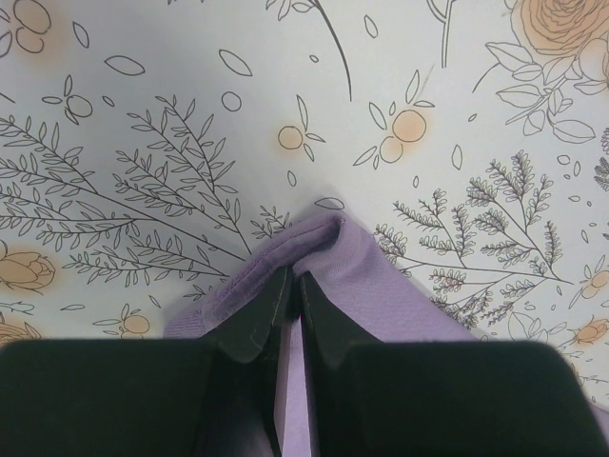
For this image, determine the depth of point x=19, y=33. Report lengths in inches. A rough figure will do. The depth is 4 inches.
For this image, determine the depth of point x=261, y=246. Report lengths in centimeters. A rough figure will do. Its depth is about 14 centimeters.
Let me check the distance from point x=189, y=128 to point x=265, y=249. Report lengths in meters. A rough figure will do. My estimate is 0.05 meters.
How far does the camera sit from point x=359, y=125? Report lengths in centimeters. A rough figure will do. About 13 centimeters.
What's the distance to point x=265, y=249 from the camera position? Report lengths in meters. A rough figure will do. It's roughly 0.14 meters from the lens.
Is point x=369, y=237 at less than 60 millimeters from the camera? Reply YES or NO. NO
